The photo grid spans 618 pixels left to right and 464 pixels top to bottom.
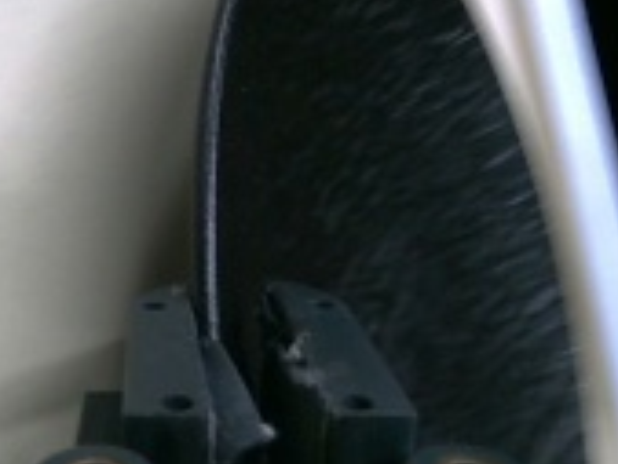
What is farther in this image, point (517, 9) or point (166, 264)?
point (517, 9)

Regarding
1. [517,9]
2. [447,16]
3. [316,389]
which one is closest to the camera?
[316,389]

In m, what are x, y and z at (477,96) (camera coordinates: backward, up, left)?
(-0.231, 0.036, -0.044)

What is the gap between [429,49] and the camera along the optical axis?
0.710 ft

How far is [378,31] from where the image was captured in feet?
0.655

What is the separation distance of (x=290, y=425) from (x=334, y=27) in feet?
0.397

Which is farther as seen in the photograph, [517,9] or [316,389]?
[517,9]

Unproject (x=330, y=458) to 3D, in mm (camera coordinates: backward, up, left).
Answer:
(-75, -21, -2)

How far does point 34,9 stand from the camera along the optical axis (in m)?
0.118

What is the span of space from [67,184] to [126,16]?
3.6cm

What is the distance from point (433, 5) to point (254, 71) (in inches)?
2.92

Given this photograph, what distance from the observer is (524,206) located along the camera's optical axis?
24.3cm

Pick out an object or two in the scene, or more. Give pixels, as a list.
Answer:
- plate [382, 166]

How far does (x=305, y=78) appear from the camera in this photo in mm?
179

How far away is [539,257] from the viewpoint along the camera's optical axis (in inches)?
9.70

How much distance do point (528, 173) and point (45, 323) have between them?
0.172m

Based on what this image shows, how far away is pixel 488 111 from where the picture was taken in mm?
234

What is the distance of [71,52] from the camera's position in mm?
123
